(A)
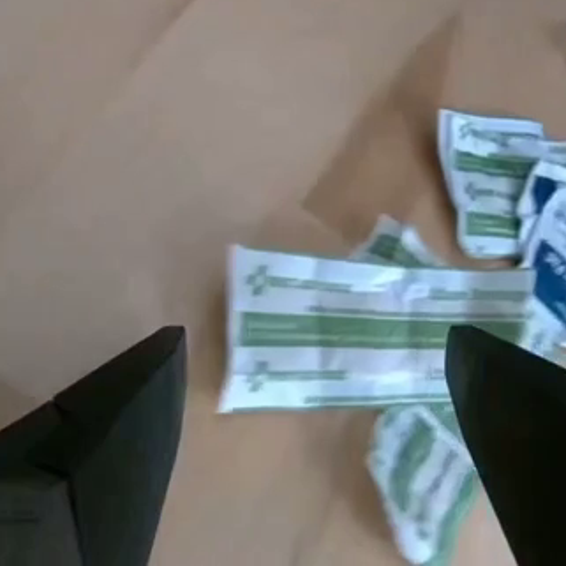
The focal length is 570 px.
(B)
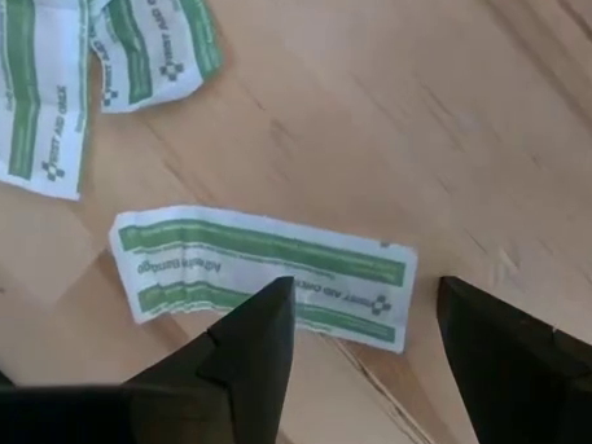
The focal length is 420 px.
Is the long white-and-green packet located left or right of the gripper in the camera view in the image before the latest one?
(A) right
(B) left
(A) right

